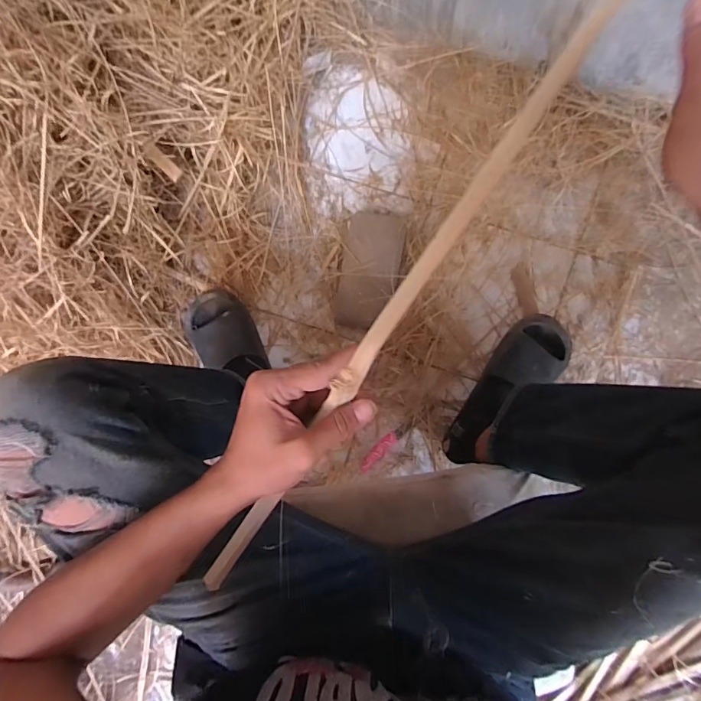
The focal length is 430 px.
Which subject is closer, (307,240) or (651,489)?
(651,489)

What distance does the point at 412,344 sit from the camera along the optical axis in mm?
828

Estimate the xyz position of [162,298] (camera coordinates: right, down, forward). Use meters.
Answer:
(-0.352, -0.097, 0.813)

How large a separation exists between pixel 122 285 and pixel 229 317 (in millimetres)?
184

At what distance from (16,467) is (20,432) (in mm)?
30

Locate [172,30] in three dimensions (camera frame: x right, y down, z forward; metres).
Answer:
(-0.274, -0.492, 0.667)

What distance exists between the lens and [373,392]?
0.851 metres

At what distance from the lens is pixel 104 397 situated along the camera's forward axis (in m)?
0.398

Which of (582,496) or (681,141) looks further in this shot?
(582,496)

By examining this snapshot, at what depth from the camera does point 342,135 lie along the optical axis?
862mm

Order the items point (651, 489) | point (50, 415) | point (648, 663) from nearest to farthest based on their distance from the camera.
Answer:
point (50, 415) → point (651, 489) → point (648, 663)

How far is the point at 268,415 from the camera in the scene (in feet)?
1.027

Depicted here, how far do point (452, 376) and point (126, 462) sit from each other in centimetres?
61.0

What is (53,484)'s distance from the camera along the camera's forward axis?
35.9cm

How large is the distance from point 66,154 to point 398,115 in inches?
22.90

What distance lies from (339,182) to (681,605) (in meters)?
0.800

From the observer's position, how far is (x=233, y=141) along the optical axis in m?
0.751

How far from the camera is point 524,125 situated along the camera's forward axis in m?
0.284

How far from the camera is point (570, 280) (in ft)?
2.746

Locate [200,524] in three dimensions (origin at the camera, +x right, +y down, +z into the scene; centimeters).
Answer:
(-11.8, 13.6, 33.9)

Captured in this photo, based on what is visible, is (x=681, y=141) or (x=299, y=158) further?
(x=299, y=158)

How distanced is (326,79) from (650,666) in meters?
1.239

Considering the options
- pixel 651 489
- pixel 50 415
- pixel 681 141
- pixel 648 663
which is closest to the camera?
pixel 681 141
